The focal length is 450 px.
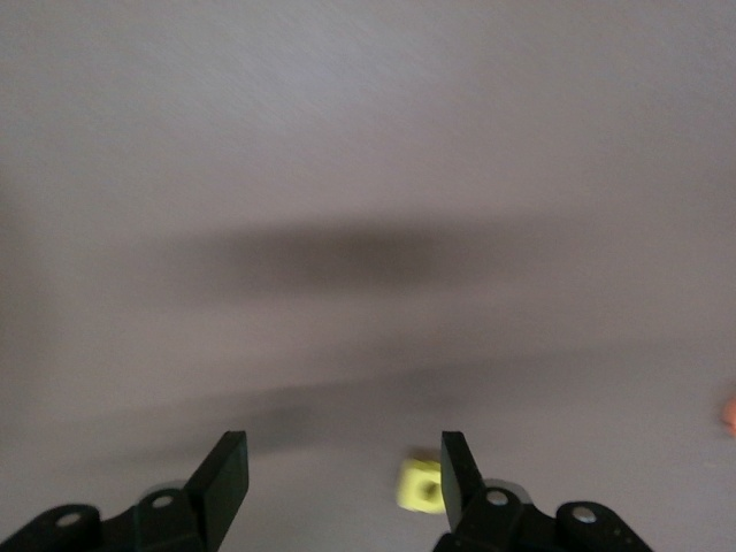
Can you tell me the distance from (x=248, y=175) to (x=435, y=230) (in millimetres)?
80

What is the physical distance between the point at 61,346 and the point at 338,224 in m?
0.130

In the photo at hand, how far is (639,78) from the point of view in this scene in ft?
0.590

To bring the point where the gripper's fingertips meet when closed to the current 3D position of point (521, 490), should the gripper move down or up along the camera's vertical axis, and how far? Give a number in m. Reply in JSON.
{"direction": "down", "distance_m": 0.045}

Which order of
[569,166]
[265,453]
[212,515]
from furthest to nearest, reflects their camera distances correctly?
[265,453] → [569,166] → [212,515]

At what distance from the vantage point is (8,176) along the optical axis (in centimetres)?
17.1

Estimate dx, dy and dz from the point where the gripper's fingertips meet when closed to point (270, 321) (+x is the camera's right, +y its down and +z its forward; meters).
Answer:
(-0.034, -0.045, 0.030)

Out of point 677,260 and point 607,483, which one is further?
point 607,483

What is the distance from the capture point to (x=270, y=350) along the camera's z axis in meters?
0.198

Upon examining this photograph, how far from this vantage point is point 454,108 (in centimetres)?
17.7

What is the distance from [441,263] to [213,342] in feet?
0.345

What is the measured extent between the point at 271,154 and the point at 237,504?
127mm

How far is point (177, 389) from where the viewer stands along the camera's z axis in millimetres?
200

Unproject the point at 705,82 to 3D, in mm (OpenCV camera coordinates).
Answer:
(138, -82, 182)

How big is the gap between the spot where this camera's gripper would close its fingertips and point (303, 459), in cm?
6.0

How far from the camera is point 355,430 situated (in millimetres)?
213

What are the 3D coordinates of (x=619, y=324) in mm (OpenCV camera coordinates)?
(117, 21, 209)

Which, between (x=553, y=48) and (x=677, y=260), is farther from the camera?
(x=677, y=260)

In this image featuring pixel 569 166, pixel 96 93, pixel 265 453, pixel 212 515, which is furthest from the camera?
pixel 265 453

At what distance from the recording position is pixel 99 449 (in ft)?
0.669

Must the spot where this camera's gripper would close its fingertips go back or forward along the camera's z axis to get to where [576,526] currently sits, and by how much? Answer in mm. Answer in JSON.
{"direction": "back", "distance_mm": 66}

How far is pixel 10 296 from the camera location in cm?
18.3

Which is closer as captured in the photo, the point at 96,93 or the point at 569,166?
the point at 96,93

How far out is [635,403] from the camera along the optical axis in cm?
22.1

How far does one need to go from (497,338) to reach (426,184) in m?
0.078

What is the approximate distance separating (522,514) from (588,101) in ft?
0.518

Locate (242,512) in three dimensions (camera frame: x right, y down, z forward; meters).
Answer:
(-0.064, 0.115, 0.220)
